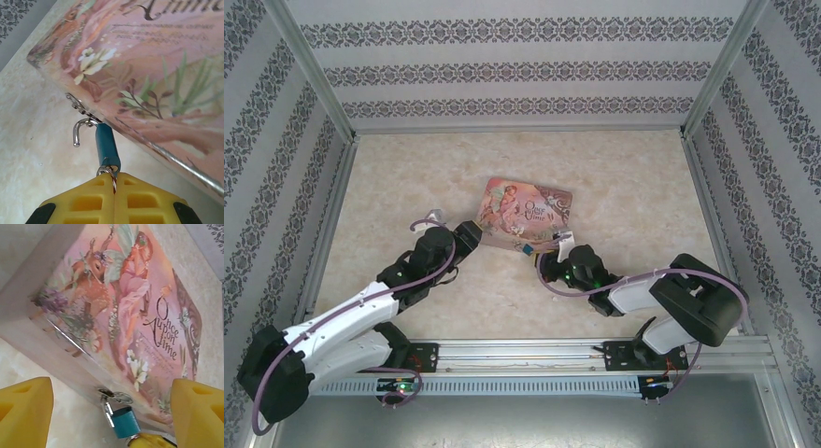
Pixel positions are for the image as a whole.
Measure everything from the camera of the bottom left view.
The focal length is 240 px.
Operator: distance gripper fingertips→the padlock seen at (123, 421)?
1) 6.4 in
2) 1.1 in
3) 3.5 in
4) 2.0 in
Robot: 1
